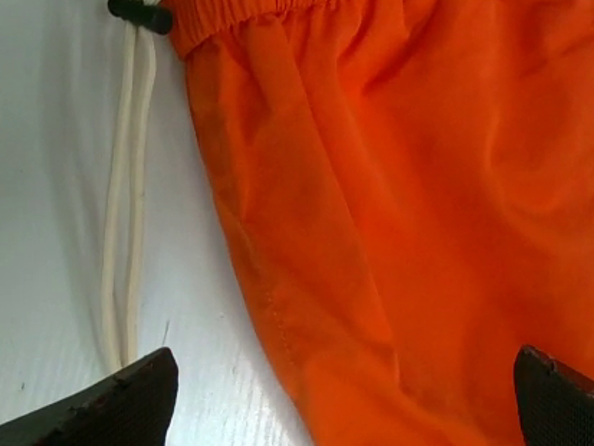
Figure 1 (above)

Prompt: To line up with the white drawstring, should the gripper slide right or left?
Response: Left

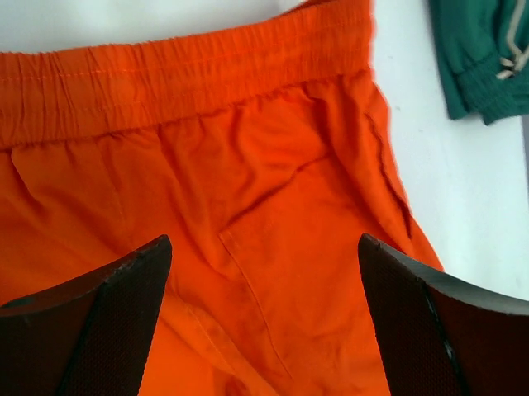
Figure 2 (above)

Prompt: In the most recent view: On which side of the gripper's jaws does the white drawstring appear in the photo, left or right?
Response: Right

